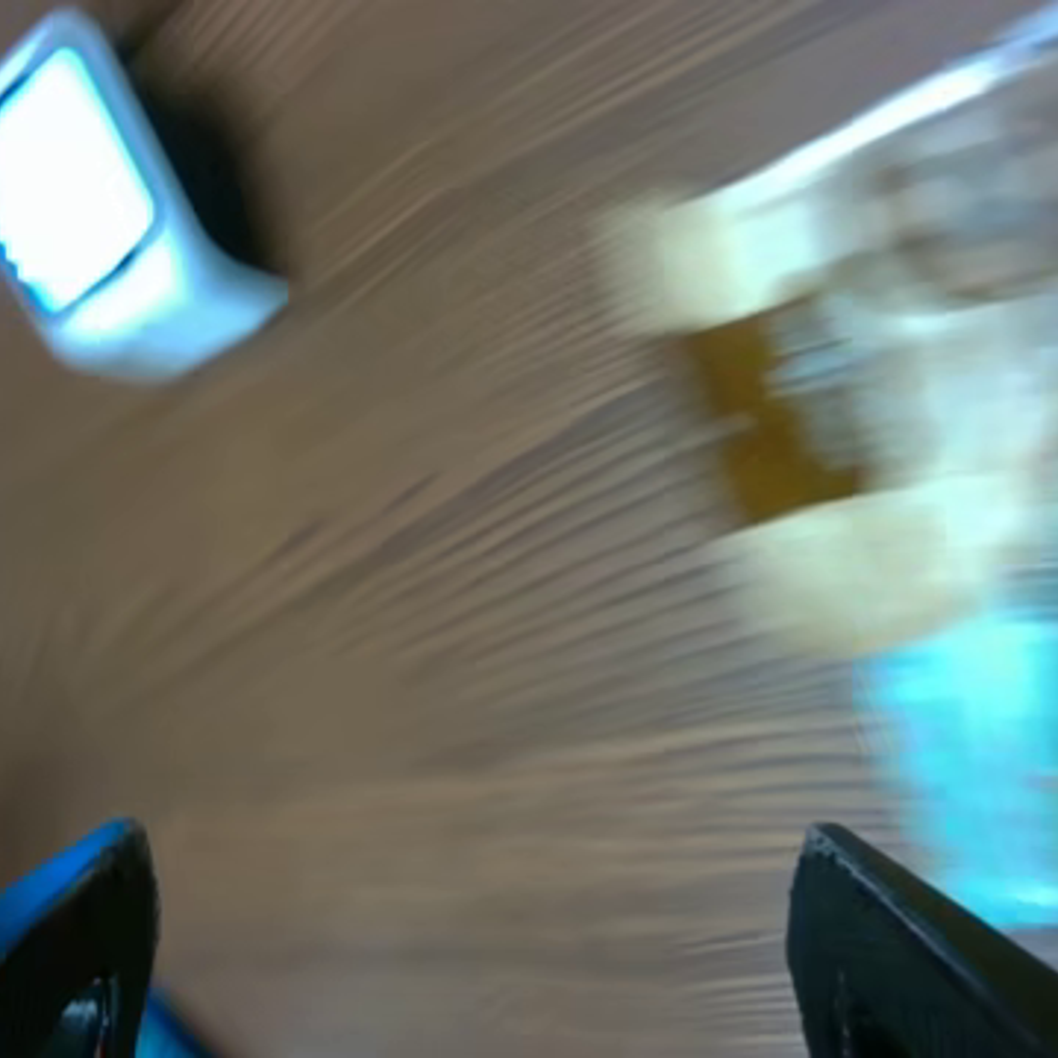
To fit around the white barcode scanner, the fingers should spread 110 mm.
The range from the camera to the white barcode scanner is 390 mm.
